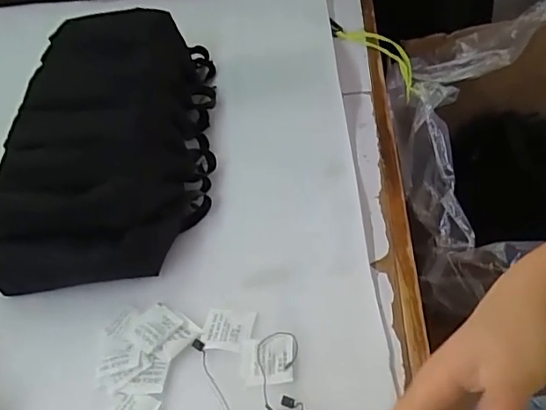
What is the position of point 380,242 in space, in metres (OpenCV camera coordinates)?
(0.104, 0.036, 0.503)

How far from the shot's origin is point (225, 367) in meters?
0.438

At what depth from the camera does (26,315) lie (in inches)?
19.97

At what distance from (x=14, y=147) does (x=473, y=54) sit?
2.636ft

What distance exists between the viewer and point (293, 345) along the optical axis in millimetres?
433

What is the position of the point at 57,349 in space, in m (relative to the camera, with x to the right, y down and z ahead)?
(-0.188, 0.127, 0.477)

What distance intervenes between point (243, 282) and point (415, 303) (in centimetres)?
15.7

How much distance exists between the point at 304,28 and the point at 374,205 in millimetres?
442

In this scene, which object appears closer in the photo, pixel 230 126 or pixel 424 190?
pixel 230 126

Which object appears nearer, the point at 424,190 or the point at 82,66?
the point at 82,66

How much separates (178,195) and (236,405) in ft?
0.745

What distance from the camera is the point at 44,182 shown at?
52.5 cm

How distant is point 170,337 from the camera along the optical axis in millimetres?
458

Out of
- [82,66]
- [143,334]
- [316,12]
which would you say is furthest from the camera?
[316,12]

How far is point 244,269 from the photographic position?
1.641 ft

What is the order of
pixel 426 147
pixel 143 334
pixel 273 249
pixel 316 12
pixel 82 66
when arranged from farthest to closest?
pixel 316 12
pixel 426 147
pixel 82 66
pixel 273 249
pixel 143 334

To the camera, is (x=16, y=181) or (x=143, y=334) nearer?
(x=143, y=334)

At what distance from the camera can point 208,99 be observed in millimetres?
659

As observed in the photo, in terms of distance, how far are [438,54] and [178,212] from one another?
2.192 ft

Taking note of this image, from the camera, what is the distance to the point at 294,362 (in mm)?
426

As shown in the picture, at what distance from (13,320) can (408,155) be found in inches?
19.76

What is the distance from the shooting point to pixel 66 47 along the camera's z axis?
649 millimetres

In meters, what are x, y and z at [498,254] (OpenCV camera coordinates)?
(0.294, 0.064, 0.671)
